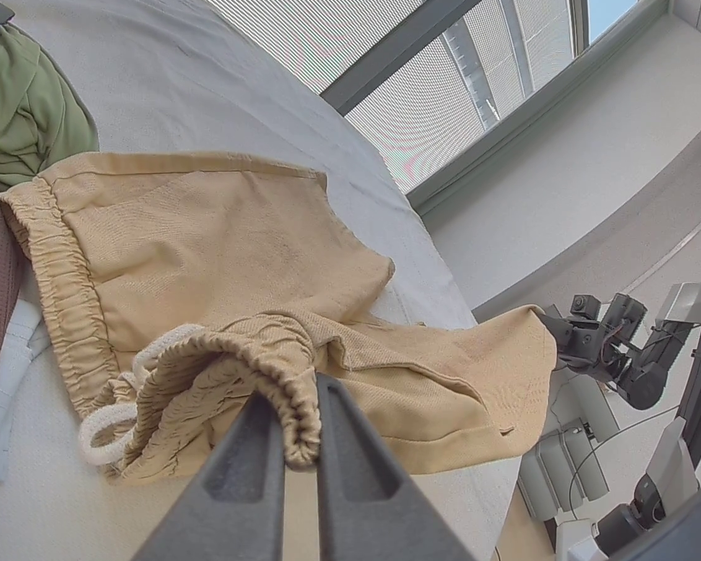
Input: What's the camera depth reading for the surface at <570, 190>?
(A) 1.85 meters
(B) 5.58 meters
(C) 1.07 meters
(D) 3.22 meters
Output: A
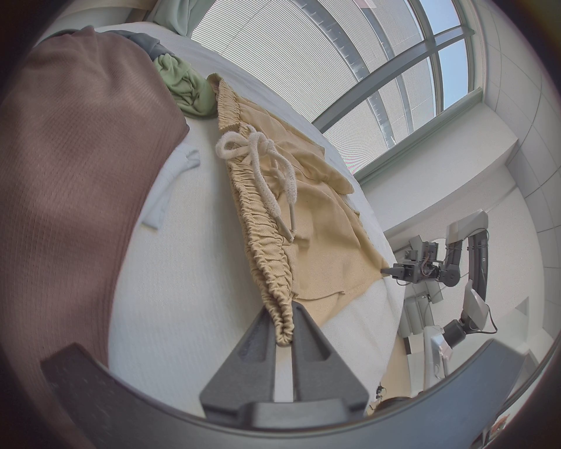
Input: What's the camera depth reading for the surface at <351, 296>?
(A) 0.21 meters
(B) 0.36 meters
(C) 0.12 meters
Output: A
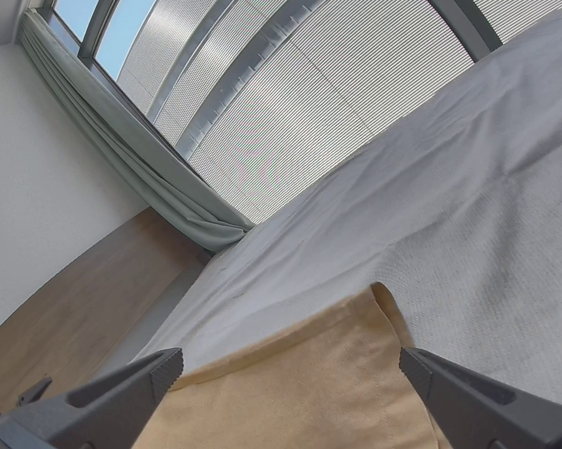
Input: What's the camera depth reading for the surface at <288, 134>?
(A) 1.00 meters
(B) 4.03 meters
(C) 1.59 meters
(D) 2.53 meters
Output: A
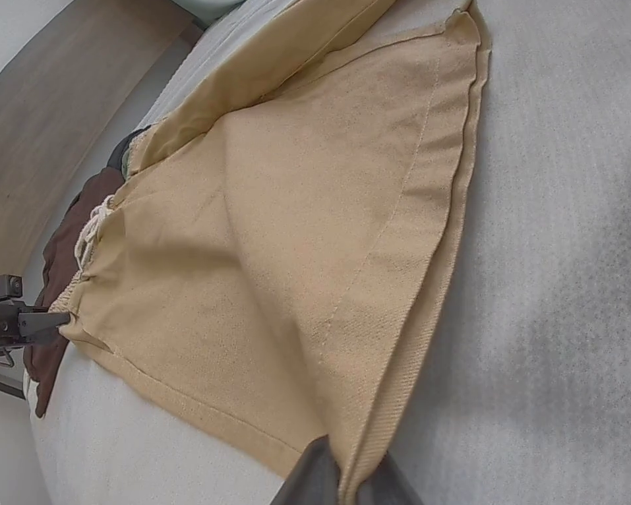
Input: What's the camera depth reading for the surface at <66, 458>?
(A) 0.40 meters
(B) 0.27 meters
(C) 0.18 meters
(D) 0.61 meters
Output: B
